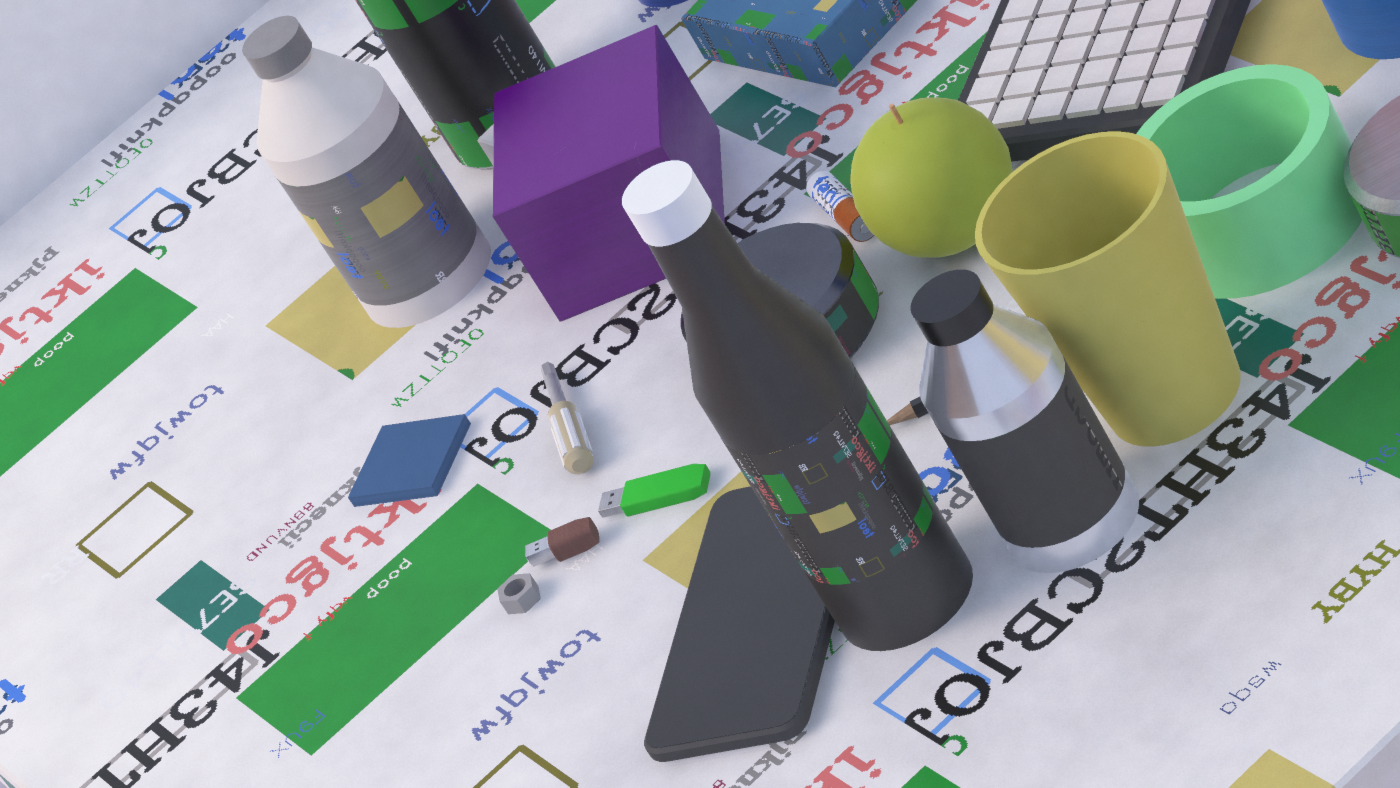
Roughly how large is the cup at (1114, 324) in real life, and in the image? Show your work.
Physical span ≈ 13.0 cm
Edge pixels: (1051, 147), (1157, 445)
Span in pixels = √((1157 − 1051)² + (445 − 147)²) = 316 px
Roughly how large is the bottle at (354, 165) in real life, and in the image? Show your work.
Physical span ≈ 16.4 cm
Edge pixels: (262, 24), (447, 308)
Span in pixels = √((447 − 262)² + (308 − 24)²) = 339 px
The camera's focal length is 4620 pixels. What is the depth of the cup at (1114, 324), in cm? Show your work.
Depth = focal length × physical span ÷ span in pixels = 4620 × 13.0 ÷ 316 = 190.1 cm
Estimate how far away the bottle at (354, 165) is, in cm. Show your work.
Depth = focal length × physical span ÷ span in pixels = 4620 × 16.4 ÷ 339 = 223.5 cm
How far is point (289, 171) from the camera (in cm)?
216.1
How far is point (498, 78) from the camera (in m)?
2.246
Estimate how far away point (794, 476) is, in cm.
181.7
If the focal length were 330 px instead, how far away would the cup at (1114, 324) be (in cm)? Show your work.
Depth = focal length × physical span ÷ span in pixels = 330 × 13.0 ÷ 316 = 13.6 cm
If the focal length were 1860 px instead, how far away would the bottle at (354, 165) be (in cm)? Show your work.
Depth = focal length × physical span ÷ span in pixels = 1860 × 16.4 ÷ 339 = 90.0 cm
